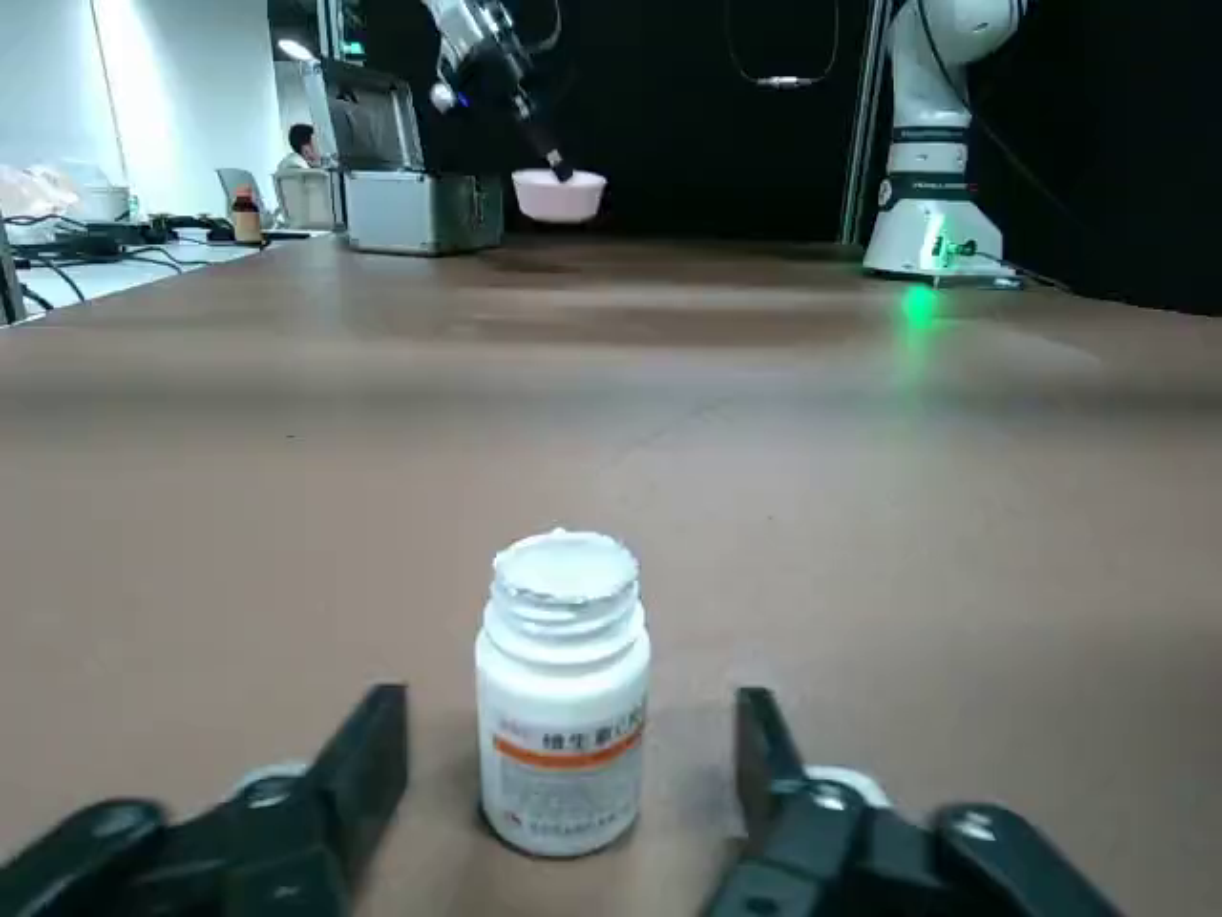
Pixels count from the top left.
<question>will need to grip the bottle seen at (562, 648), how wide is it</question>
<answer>31 mm.</answer>
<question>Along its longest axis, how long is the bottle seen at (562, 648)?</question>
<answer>62 mm.</answer>
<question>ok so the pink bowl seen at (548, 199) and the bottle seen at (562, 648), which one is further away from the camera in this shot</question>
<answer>The pink bowl.</answer>
